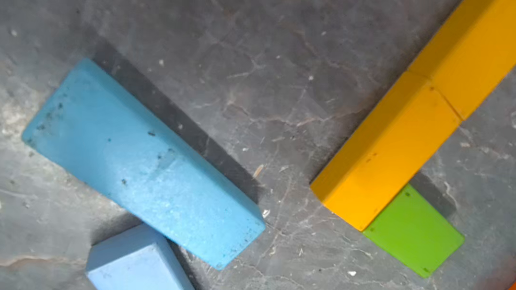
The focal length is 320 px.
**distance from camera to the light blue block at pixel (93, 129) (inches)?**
Roughly 3.9 inches

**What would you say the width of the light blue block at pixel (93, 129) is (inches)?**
Roughly 1.2 inches

